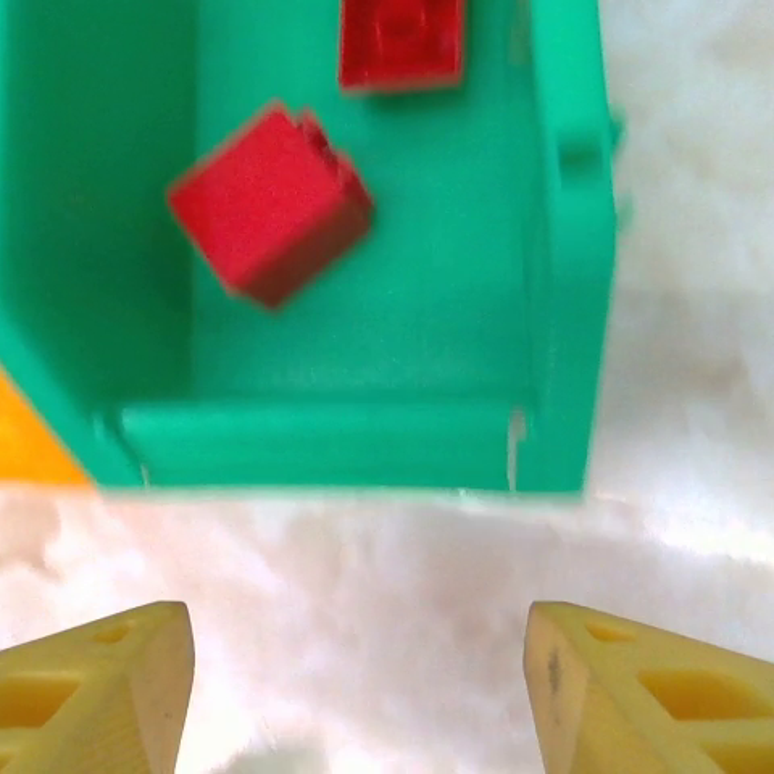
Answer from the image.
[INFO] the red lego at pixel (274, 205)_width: 0.042 m
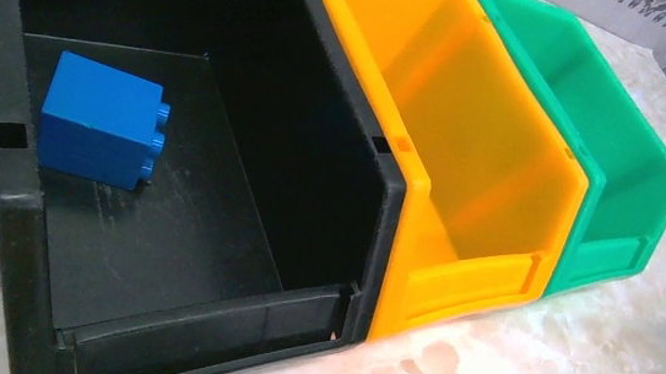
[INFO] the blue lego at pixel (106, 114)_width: 0.043 m
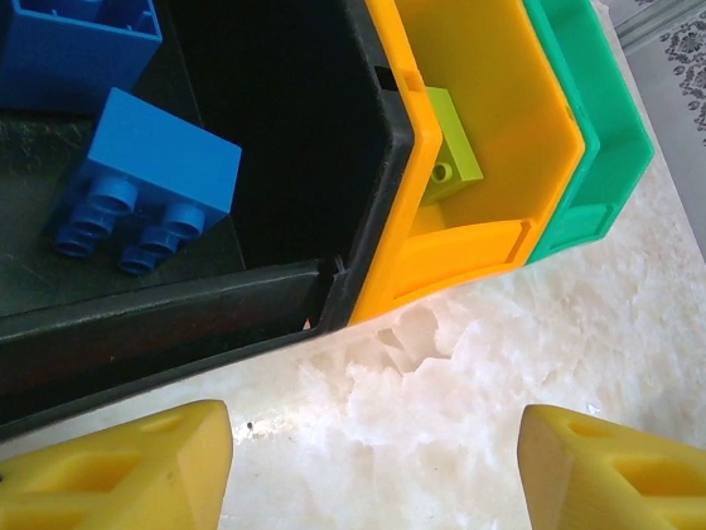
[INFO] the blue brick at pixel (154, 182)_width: 0.032 m
